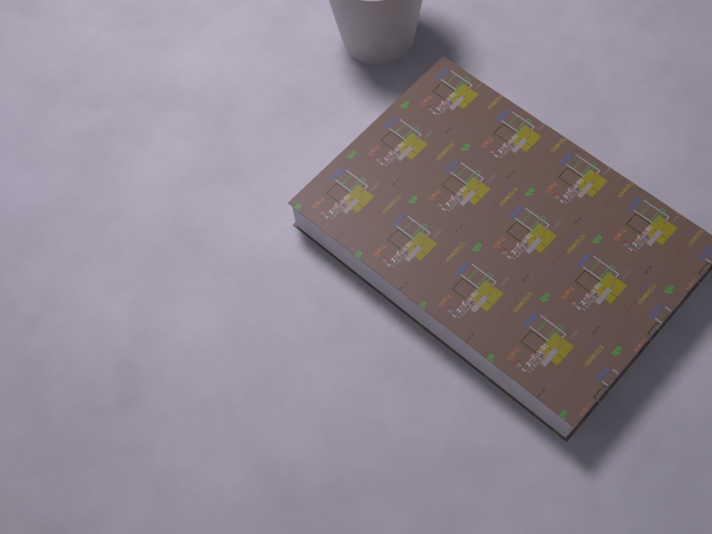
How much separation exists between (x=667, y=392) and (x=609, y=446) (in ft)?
0.178

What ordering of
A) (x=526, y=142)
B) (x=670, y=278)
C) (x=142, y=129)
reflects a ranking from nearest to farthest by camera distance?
(x=670, y=278)
(x=526, y=142)
(x=142, y=129)

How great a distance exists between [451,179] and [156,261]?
21.6 centimetres

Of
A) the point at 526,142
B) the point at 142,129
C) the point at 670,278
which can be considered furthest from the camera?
the point at 142,129

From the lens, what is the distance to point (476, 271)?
0.677m

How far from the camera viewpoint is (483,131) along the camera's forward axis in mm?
727

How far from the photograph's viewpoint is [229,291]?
71.5 cm

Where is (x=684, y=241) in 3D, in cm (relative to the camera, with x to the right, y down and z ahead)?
(21.7, -1.7, 67.9)

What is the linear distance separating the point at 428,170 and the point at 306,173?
0.317ft

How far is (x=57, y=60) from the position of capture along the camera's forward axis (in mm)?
818

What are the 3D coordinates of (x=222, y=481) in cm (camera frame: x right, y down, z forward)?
(-8.5, 13.7, 65.4)

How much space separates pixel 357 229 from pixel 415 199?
0.046m

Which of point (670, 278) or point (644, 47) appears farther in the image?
point (644, 47)

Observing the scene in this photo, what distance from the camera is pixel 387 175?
71.5cm

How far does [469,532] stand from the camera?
2.070 feet

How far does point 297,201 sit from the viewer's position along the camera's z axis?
70.9 cm

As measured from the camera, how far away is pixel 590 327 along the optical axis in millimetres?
654

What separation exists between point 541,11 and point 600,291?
26.5 centimetres

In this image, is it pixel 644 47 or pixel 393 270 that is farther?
pixel 644 47

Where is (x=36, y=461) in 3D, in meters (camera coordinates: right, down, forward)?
(-0.207, 0.126, 0.666)

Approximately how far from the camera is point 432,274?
678mm

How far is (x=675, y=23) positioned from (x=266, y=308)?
1.285ft
